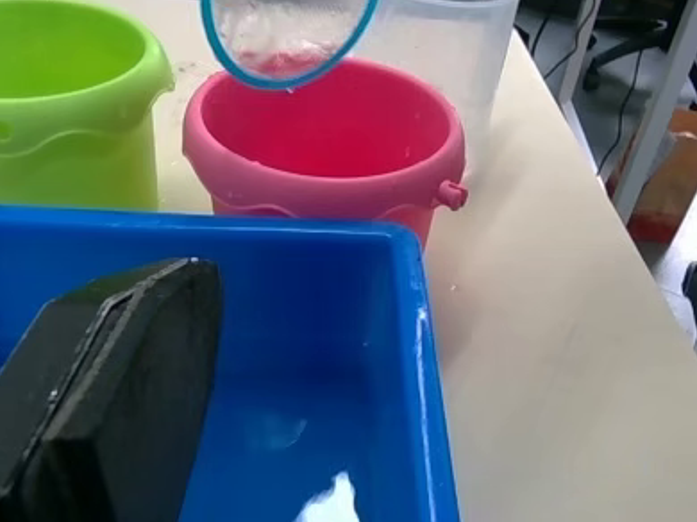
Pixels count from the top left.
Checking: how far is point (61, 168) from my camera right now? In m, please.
0.290m
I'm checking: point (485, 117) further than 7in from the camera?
yes
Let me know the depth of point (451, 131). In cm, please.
29.7cm
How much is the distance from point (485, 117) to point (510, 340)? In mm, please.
156mm
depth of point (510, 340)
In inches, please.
12.8in
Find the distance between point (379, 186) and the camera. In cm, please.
26.7cm
